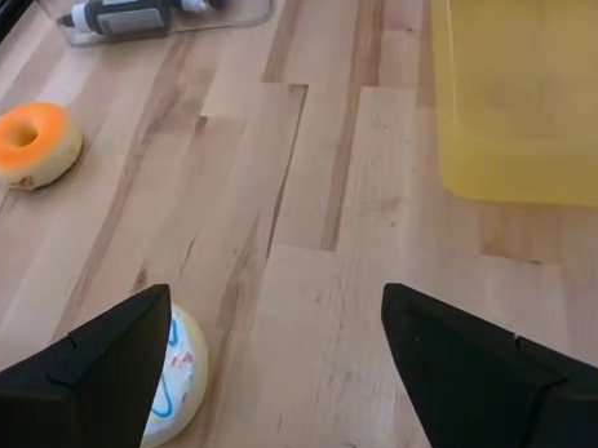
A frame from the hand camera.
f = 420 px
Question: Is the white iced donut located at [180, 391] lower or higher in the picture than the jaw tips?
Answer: Lower.

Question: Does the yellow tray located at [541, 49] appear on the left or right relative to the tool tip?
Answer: Right.

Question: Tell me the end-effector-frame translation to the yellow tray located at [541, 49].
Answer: Right 23.2 cm; up 7.5 cm; forward 26.7 cm.

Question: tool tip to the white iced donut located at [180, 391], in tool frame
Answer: Left 4.2 cm; down 10.2 cm; forward 8.0 cm.

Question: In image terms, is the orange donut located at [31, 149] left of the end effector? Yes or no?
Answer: Yes.

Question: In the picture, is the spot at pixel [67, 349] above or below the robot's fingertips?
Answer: Below.

